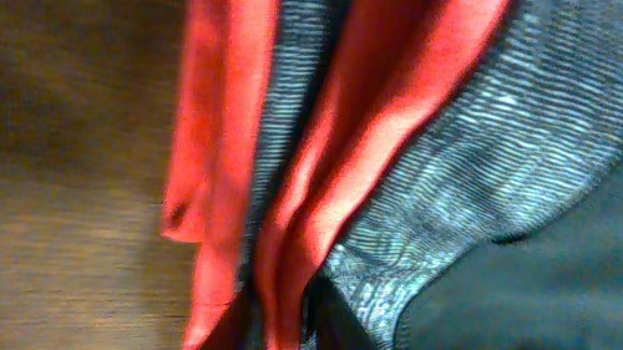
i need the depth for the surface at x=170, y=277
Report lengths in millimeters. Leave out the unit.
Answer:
108
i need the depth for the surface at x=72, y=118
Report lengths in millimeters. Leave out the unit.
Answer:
81
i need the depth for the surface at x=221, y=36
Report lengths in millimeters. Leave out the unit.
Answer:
82
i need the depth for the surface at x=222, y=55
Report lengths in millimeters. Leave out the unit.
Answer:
83
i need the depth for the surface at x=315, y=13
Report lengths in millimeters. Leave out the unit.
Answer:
88
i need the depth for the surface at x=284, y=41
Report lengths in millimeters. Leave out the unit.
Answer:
87
